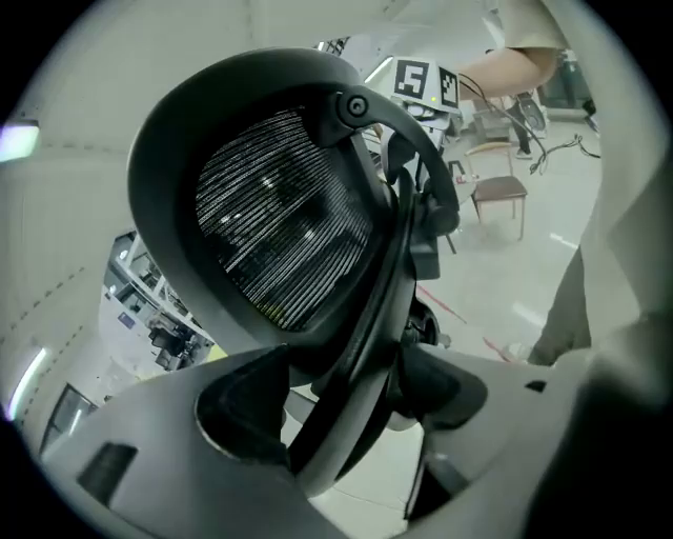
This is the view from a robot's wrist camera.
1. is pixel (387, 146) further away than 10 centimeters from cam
yes
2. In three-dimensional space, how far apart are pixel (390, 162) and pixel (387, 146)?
Just about 30 millimeters.
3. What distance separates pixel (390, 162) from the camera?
Pixel (390, 162) sits about 253 millimeters away.
